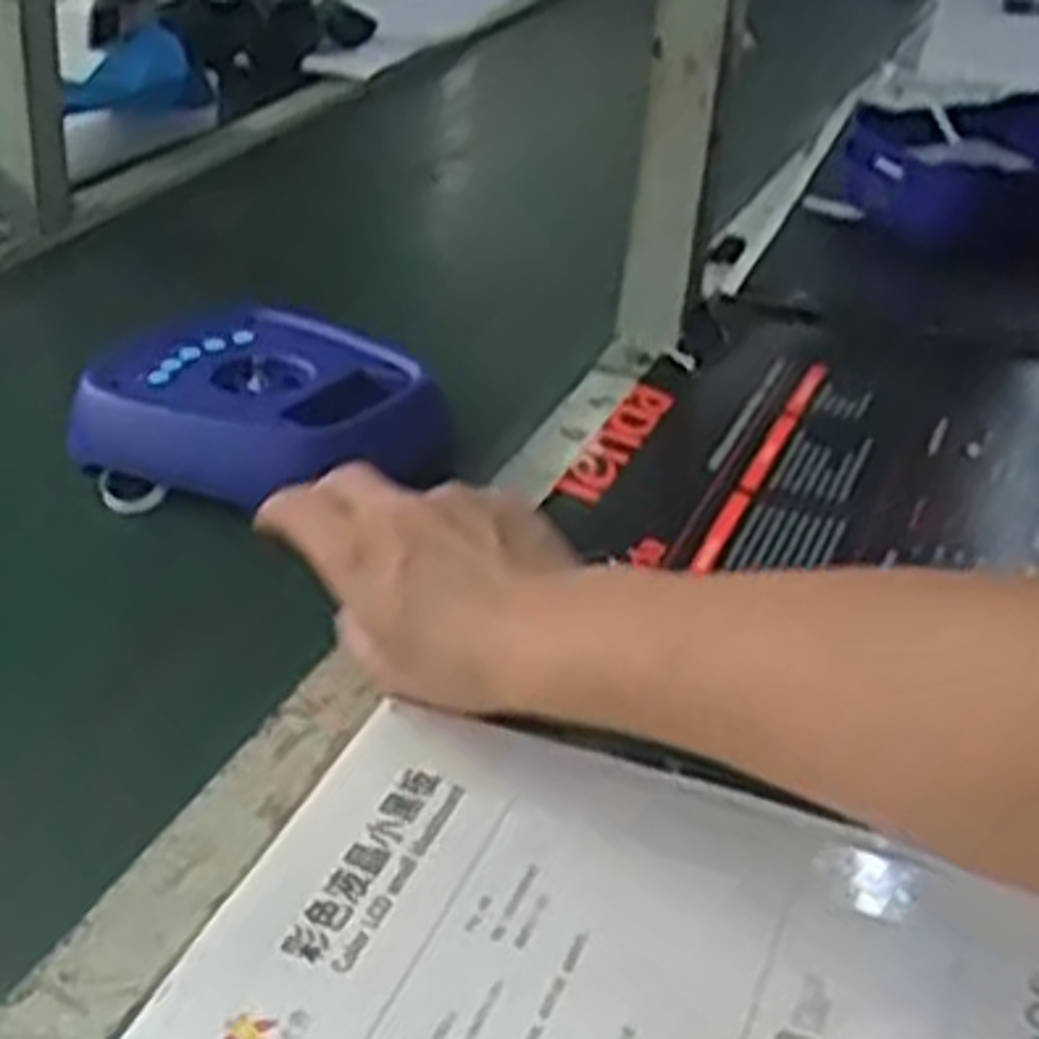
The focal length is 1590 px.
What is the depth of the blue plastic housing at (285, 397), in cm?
83.4
